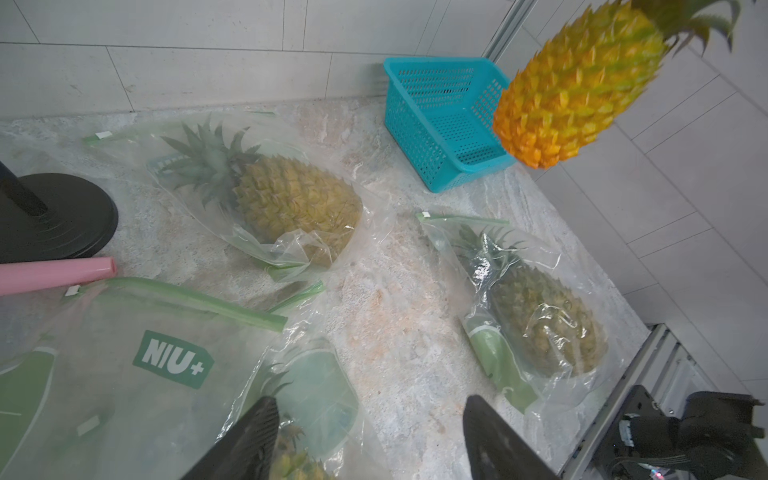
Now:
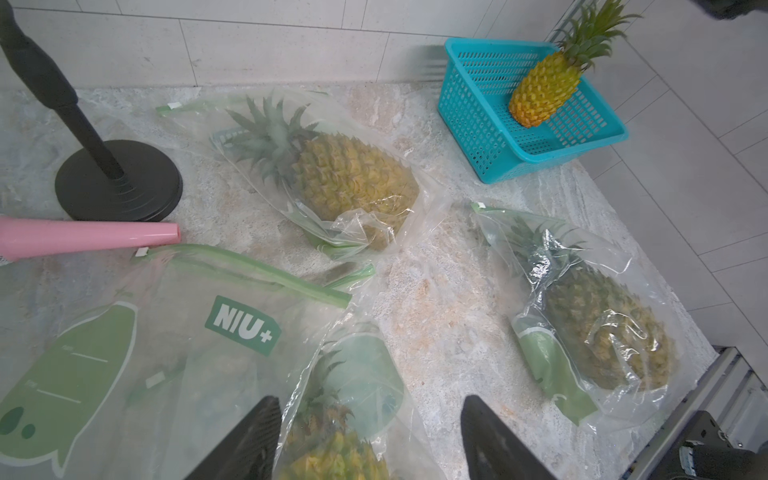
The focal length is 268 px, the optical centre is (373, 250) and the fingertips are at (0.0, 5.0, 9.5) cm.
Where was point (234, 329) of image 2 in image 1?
[162, 365]
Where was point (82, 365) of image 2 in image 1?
out of view
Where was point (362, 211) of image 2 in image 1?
[302, 231]
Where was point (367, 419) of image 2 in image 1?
[320, 437]
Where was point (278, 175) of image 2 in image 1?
[222, 199]
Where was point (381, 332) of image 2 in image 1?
[335, 347]
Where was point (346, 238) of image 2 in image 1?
[287, 259]
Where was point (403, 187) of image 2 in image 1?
[343, 205]
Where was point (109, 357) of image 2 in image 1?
[23, 409]
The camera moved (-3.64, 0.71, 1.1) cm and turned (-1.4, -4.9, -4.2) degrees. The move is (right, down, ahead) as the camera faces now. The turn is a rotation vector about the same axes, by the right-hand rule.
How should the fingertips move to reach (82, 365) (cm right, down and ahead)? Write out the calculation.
In image 1: out of view, so can't triangulate
Estimated depth ≈ 19.1 cm
Right of the camera ≈ -20.8 cm
Down from the camera ≈ 7.6 cm
Offset = (right, down, depth) − fingertips = (-20.8, 7.6, 19.1) − (0.0, 5.0, 9.5) = (-20.8, 2.6, 9.6) cm
If I closed now, would that point be between the fingertips? no
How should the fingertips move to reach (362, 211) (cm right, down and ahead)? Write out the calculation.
In image 1: (302, 231)
Lens distortion: small
Corrected for the turn = (302, 231) rotated by (1.4, 4.9, 4.2) degrees = (328, 221)
Shift in x = 328 − 362 = -34 px
Pixels from centre = 328 − 373 = -45 px
Depth = (focal length × move right − pixels from centre × move ahead) ÷ shift = (268 × (-3.64) − (-45) × 1.1) ÷ (-34) = (-975.52 − (-49.5)) ÷ (-34) = -926.02 ÷ (-34) = 27.2 cm
Right of the camera ≈ -1.1 cm
Down from the camera ≈ -3.8 cm
Offset = (right, down, depth) − fingertips = (-1.1, -3.8, 27.2) − (0.0, 5.0, 9.5) = (-1.1, -8.8, 17.7) cm
If I closed now, would that point be between the fingertips? no
